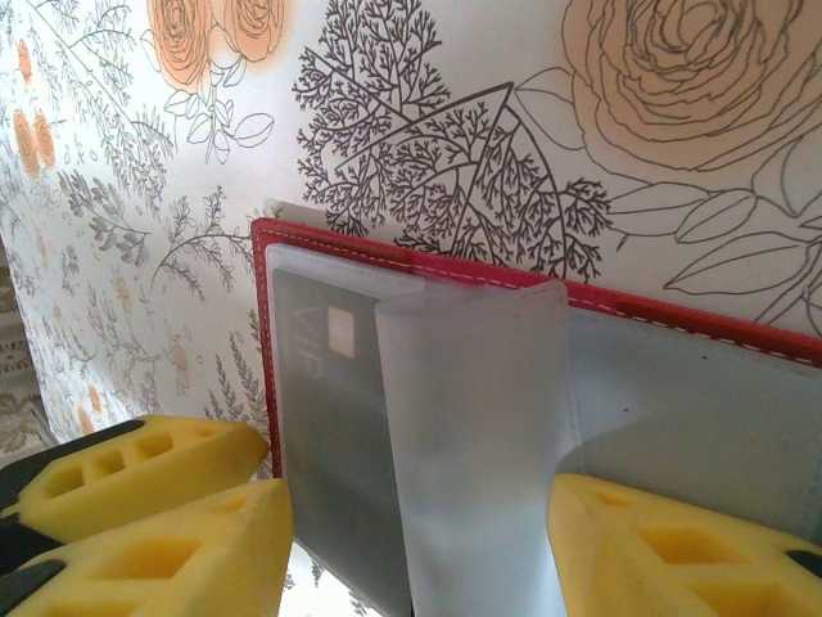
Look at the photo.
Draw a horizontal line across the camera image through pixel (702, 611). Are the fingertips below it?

No

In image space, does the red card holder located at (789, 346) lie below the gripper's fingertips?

No

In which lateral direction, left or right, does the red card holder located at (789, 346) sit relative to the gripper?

Right

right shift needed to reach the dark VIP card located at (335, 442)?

No

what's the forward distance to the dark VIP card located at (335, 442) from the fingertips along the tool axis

0.033 meters

